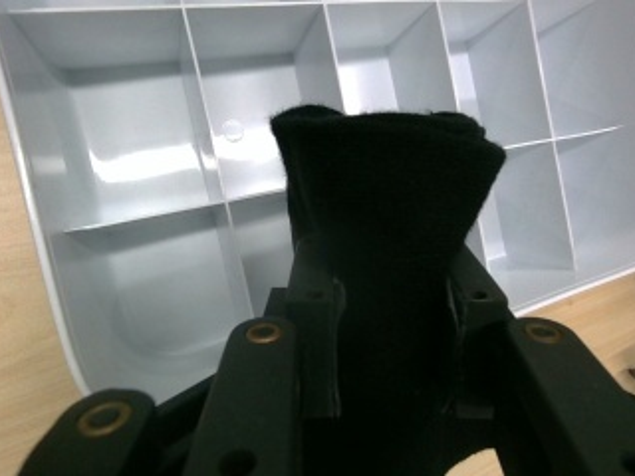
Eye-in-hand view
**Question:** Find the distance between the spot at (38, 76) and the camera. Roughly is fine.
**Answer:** Approx. 17 cm.

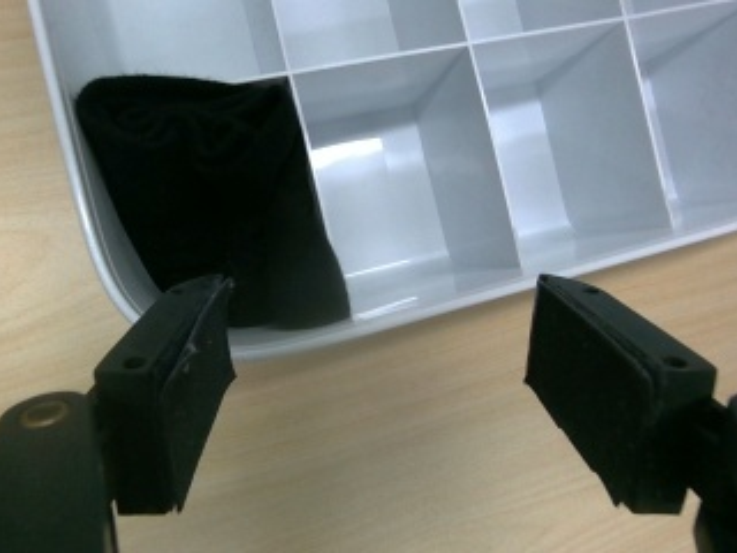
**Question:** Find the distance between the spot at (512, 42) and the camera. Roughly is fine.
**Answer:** Approx. 17 cm.

